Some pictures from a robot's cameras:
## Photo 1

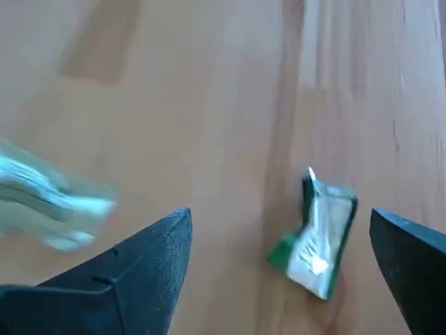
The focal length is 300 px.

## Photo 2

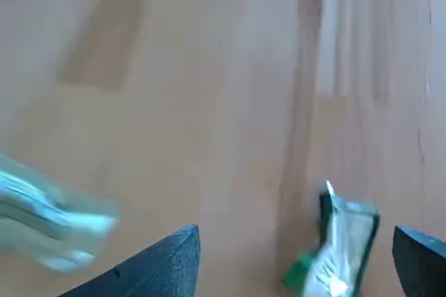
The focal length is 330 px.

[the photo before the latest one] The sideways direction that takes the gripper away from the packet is left.
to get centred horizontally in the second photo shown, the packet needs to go left.
